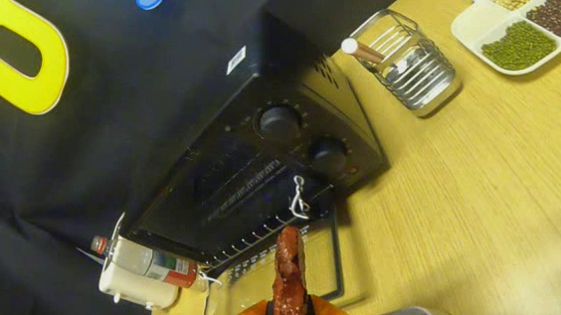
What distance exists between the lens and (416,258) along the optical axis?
0.243 m

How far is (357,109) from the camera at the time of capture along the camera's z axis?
1.171 feet

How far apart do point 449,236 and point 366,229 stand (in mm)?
97

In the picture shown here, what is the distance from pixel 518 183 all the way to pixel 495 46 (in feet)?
0.550

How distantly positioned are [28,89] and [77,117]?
164 millimetres

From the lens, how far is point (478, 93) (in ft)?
0.881

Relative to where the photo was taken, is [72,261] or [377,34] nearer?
[377,34]

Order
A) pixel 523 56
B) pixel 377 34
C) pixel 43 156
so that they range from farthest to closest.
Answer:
pixel 43 156 > pixel 377 34 > pixel 523 56

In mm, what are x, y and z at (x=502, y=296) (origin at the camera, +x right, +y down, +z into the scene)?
(154, 108, 160)

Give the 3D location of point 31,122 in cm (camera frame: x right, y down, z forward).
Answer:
(-64.4, -10.9, 63.4)

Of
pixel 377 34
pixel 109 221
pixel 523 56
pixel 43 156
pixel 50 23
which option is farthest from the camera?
pixel 109 221

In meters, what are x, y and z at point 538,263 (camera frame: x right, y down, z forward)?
(0.175, 0.080, 0.151)

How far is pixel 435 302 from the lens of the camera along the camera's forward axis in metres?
0.203

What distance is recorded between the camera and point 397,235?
274mm

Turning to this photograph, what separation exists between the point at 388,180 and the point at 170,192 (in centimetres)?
24.7

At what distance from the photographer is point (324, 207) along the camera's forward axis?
32.9cm

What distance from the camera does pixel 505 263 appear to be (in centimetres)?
17.3

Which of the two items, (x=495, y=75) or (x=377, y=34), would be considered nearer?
(x=495, y=75)

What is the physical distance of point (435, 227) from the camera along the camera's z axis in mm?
245

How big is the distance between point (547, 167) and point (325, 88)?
22.8 centimetres

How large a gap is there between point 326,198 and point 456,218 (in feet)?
0.456

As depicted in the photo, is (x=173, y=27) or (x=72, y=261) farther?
(x=72, y=261)

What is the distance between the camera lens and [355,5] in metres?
0.505
